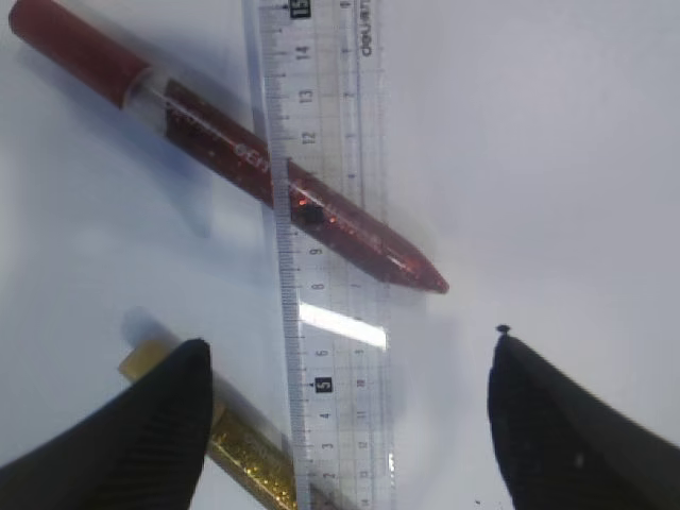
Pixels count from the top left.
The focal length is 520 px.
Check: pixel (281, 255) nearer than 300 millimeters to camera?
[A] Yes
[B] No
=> A
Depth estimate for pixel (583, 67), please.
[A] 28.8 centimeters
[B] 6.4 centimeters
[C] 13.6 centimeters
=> C
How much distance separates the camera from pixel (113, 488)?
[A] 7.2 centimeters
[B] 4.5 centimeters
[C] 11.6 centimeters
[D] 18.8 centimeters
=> A
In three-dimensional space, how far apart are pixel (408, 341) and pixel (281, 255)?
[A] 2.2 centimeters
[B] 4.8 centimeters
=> B
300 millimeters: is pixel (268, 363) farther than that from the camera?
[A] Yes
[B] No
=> B
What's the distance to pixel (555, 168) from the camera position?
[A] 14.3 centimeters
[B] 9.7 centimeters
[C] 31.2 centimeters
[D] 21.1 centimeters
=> A
